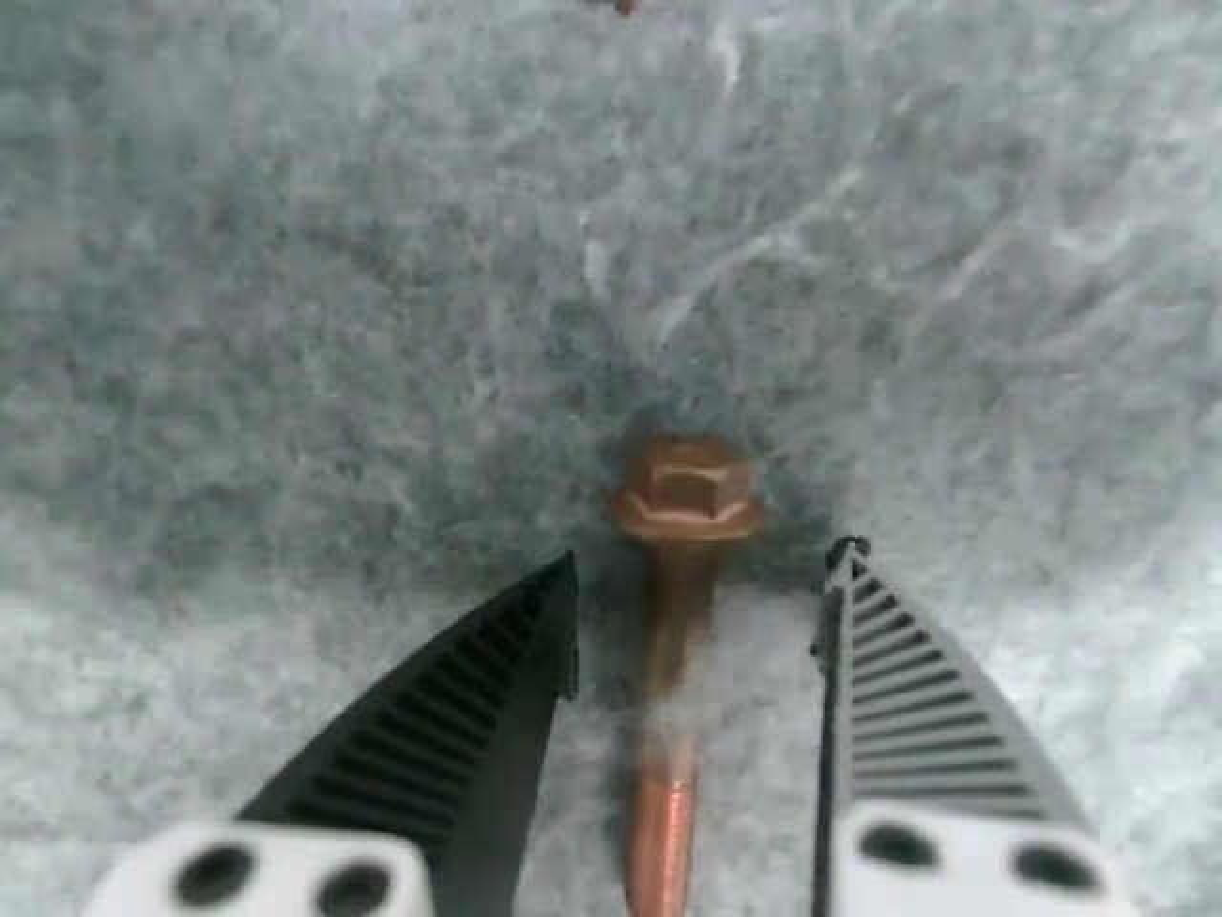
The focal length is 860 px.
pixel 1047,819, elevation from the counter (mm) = 55
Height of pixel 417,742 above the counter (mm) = 29
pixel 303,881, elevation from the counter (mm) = 51
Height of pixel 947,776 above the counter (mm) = 48
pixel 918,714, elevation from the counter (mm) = 39
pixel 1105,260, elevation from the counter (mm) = 0
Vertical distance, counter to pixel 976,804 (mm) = 52
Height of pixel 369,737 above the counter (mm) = 29
